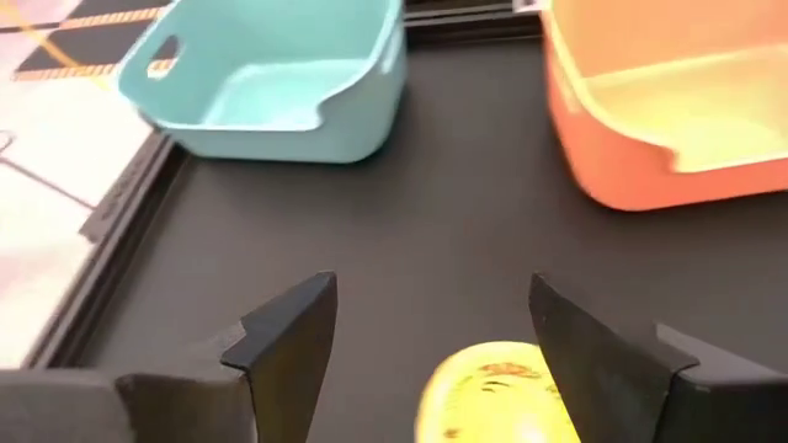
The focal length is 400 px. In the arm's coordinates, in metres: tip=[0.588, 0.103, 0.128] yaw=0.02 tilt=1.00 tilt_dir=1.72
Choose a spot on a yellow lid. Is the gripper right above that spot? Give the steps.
Yellow lid: pixel (490, 399)
Where the gripper would land: (465, 399)
Error right in the image ≈ 0.013 m
Error up in the image ≈ -0.022 m
Image right, in the arm's axes = (cos(yaw), sin(yaw)) = (cos(0.02), sin(0.02)) = (1.000, 0.020)
Image up, in the arm's axes = (-sin(yaw), cos(yaw)) = (-0.020, 1.000)
Move = error right × image right + error up × image up = 0.013 × (1.000, 0.020) + (-0.022) × (-0.020, 1.000) = (0.013, -0.022) m
Target = tip + move = (0.588, 0.103) + (0.013, -0.022) = (0.601, 0.081) m
Length of the move = √(0.013² + (-0.022)²) = 0.026 m
Lined up (within 0.02 m)? 0.026 ≥ 0.02, so no
